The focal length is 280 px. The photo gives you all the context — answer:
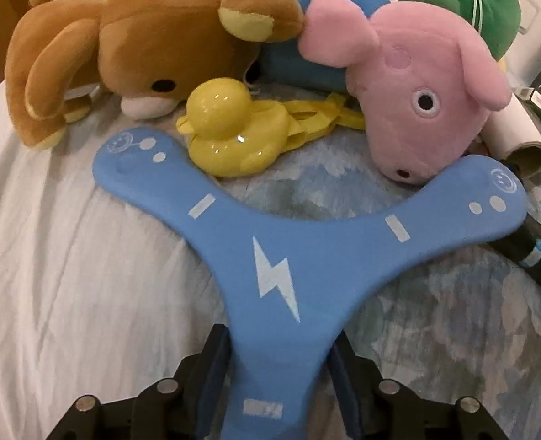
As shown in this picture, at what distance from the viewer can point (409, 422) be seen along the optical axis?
5.1 centimetres

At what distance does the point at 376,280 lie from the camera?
0.101 m

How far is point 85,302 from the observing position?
0.387ft

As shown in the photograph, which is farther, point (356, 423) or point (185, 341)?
point (185, 341)

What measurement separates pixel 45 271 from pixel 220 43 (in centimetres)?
16.1

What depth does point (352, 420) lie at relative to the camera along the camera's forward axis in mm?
60

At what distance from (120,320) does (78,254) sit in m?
0.047

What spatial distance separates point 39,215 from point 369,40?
21.0cm

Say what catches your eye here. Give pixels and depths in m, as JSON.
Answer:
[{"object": "pink toy", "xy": [418, 104], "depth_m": 0.121}, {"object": "duck", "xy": [230, 135], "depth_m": 0.132}, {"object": "blue boomerang", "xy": [271, 267], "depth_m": 0.109}]

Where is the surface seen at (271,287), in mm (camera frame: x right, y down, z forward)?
(0, 26, 105)

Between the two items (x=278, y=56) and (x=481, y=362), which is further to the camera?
(x=278, y=56)

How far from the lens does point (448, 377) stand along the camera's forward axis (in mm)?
113

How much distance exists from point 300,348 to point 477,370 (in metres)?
0.121

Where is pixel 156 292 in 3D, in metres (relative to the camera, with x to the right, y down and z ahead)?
(-0.055, 0.034, 0.123)

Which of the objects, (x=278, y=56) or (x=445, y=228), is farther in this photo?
(x=278, y=56)

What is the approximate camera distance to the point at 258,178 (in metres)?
0.155

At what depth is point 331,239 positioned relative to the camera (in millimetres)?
113

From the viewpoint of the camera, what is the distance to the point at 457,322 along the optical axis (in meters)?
0.128
